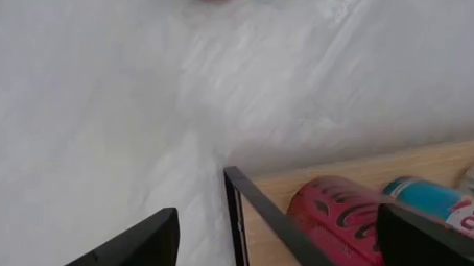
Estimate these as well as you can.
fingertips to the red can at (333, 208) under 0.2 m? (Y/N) Y
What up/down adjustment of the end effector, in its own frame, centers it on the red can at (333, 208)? down by 0.035 m
